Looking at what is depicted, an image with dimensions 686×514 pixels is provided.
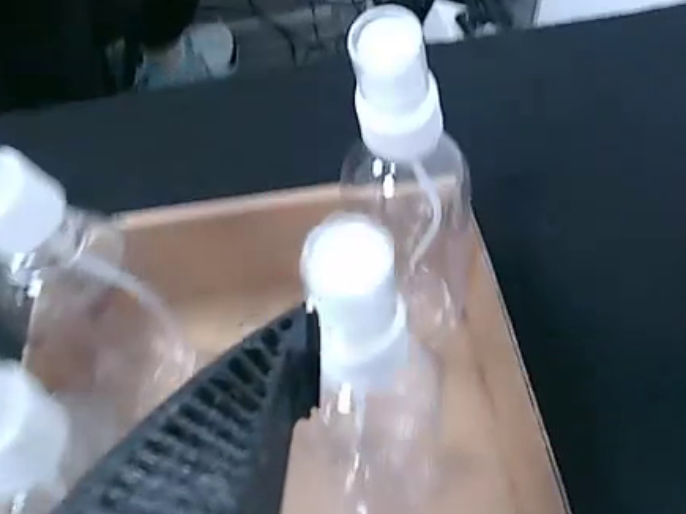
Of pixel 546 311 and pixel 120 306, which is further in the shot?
pixel 546 311

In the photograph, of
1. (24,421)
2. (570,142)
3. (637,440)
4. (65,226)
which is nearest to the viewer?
(24,421)

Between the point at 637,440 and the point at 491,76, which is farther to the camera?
the point at 491,76

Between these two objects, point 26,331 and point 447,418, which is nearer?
point 26,331

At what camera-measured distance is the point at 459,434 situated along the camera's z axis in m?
0.255

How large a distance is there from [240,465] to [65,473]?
0.271ft

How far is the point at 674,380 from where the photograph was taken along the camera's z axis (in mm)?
258

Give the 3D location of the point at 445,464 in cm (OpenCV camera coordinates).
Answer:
(3.6, 7.2, 25.1)

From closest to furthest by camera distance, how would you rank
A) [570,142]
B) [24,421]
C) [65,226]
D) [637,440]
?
[24,421], [65,226], [637,440], [570,142]

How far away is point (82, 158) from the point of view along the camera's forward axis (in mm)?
349

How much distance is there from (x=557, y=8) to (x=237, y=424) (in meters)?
0.948

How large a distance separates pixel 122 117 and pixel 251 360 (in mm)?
281

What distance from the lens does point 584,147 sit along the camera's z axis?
1.046ft

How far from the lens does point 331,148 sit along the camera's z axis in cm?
33.5

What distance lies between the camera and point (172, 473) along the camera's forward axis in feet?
0.304

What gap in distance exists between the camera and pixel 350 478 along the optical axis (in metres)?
0.251

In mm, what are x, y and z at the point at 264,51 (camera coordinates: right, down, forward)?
(-127, -332, 1145)

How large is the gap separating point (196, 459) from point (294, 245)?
0.186 m

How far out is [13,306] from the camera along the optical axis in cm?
19.9

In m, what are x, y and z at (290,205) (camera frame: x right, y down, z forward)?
(-0.019, -0.019, 0.258)

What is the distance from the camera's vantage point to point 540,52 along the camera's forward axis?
354 mm

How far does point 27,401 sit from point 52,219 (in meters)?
0.053

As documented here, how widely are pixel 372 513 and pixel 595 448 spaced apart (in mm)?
80
